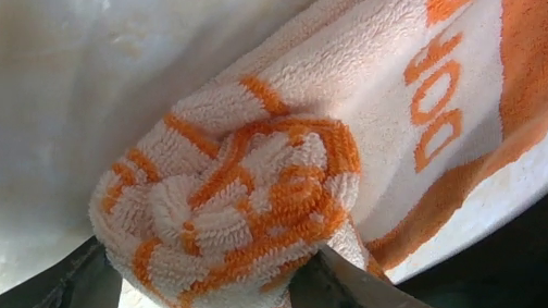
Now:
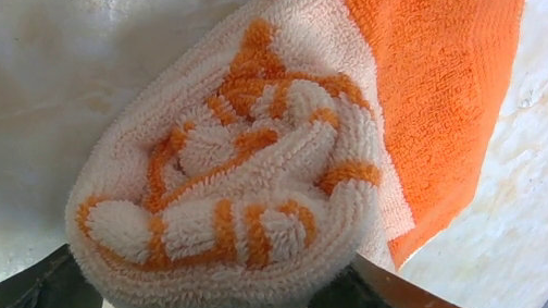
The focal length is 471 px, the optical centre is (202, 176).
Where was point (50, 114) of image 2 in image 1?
[80, 56]
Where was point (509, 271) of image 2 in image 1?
hidden
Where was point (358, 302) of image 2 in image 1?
on the gripper
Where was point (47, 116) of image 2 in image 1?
[76, 58]
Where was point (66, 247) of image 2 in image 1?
on the gripper
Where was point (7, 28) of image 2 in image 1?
out of view
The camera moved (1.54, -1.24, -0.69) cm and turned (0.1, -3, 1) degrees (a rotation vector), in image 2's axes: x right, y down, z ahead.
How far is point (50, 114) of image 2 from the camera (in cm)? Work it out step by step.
Match in image 1: (80, 56)
Lens distortion: small
Without the rotation = (80, 56) rotated by (-0.1, 3, -1) degrees = (104, 60)
Disparity in x = 104 - 50 = 54 px
Pixels from centre = 104 - 202 = -98 px
Depth = (focal length · move right - pixels from centre · move ahead) / disparity = (471 · 1.54 - (-98) · (-0.69)) / 54 = (725.34 - 67.62) / 54 = 657.72 / 54 = 12.2 cm
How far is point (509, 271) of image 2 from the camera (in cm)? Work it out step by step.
Match in image 1: hidden, so can't triangulate
Depth ≈ 44.7 cm
